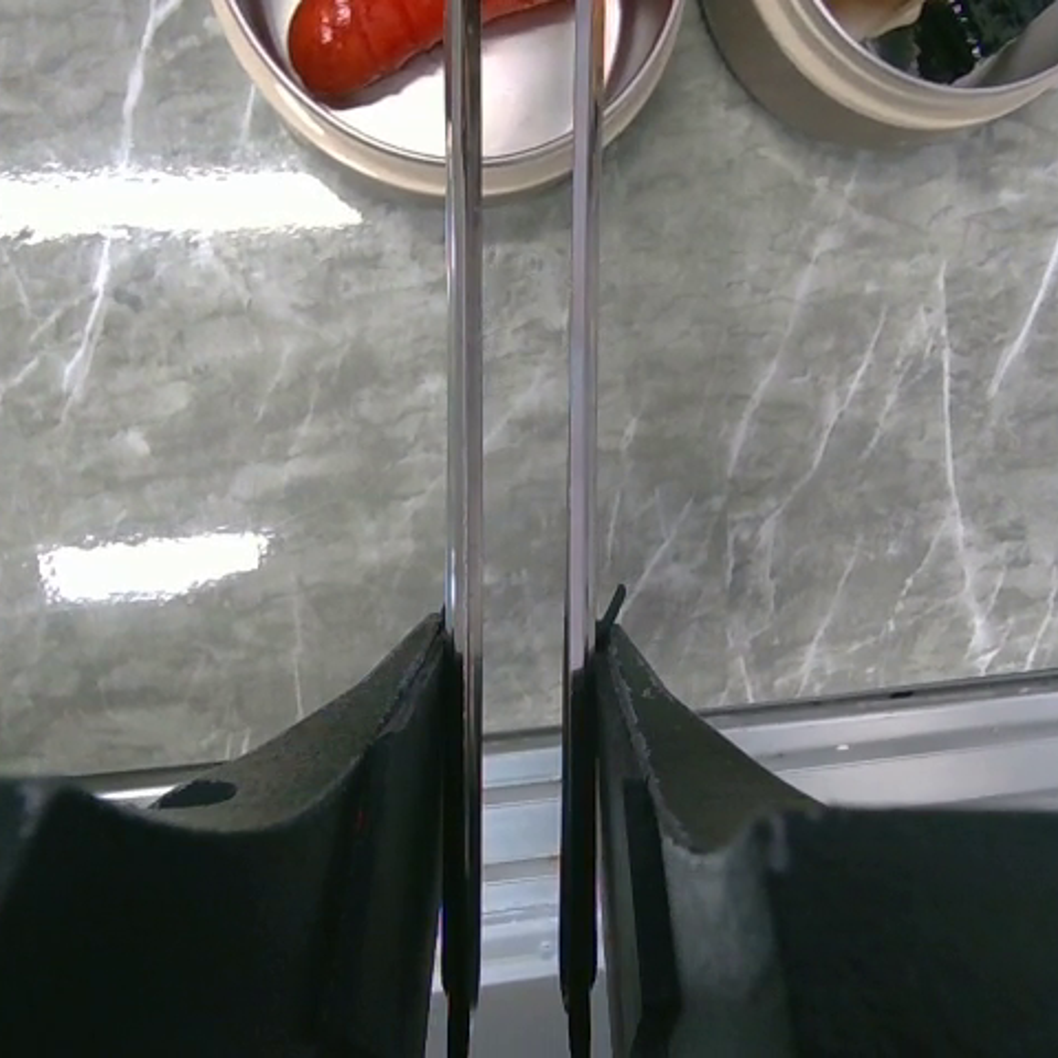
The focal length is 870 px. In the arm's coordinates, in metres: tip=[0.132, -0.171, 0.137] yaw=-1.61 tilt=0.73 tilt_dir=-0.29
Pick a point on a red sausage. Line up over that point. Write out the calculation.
Red sausage: pixel (358, 34)
Where the gripper would land: (458, 517)
Offset right in the image ≈ -0.027 m
Offset up in the image ≈ 0.129 m
Image right, in the arm's axes = (cos(yaw), sin(yaw)) = (cos(-1.61), sin(-1.61)) = (-0.039, -0.999)
Image up, in the arm's axes = (-sin(yaw), cos(yaw)) = (0.999, -0.039)
Move = offset right × image right + offset up × image up = -0.027 × (-0.039, -0.999) + 0.129 × (0.999, -0.039) = (0.130, 0.022) m
Target = tip + move = (0.132, -0.171) + (0.130, 0.022) = (0.262, -0.149) m
Distance to move = √(0.130² + 0.022²) = 0.132 m
Lined up already (within 0.02 m)? 0.132 ≥ 0.02, so no
